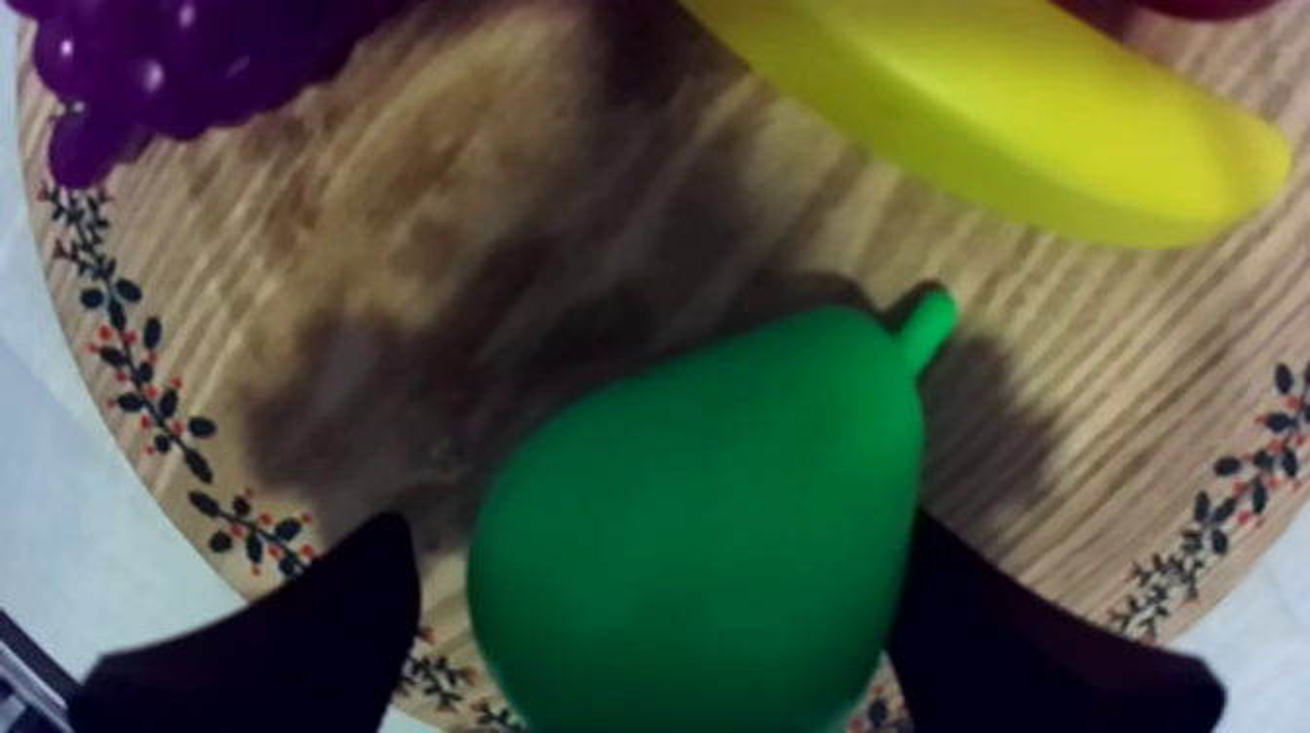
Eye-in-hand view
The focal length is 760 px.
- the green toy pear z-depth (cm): 9
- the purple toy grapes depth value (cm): 8
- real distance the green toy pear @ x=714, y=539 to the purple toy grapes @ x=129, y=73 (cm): 10
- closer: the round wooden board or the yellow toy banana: yellow toy banana
